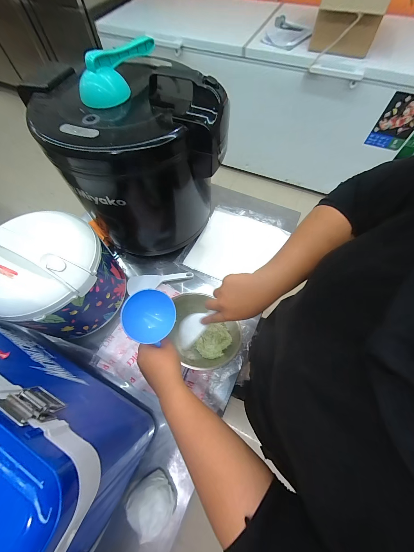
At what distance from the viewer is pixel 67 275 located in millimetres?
403

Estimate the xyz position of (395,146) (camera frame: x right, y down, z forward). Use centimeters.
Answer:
(122.4, -83.8, 142.4)

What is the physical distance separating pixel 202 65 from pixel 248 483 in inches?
76.26

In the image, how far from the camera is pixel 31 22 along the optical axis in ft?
5.060

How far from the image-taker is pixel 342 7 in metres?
1.084

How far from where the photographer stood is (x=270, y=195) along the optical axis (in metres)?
2.041

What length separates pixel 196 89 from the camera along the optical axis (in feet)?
1.266

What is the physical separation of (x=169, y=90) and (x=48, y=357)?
1.789ft

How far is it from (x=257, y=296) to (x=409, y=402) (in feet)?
0.773

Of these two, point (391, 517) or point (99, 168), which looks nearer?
point (391, 517)

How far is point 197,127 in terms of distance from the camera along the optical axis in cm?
40.9

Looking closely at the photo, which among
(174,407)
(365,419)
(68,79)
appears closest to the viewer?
(365,419)

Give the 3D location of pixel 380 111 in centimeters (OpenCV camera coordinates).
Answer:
(106.8, -101.1, 134.8)

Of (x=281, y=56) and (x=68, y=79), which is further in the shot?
(x=281, y=56)

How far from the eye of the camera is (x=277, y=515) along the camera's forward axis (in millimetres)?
286

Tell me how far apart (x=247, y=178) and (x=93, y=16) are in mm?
1551

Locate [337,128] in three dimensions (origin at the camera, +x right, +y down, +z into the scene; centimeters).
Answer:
(90.1, -101.7, 151.7)

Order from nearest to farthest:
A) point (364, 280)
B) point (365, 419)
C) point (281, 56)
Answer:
point (365, 419) → point (364, 280) → point (281, 56)

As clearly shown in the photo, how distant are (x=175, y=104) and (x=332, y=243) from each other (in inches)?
15.04

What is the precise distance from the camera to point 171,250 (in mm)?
662

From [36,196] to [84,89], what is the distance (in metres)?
1.922

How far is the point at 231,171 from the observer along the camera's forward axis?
206.3 centimetres
